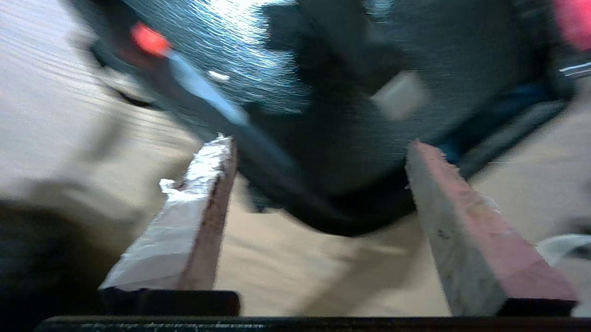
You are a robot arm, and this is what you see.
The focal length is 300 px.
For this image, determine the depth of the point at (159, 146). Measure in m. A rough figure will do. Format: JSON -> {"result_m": 0.37}
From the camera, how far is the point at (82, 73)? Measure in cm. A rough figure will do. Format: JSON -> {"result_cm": 33}
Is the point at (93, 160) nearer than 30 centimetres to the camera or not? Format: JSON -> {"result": false}
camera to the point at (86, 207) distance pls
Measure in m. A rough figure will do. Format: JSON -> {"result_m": 0.42}
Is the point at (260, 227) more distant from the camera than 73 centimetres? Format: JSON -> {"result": false}
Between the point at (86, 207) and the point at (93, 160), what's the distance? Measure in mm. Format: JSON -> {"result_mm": 82}
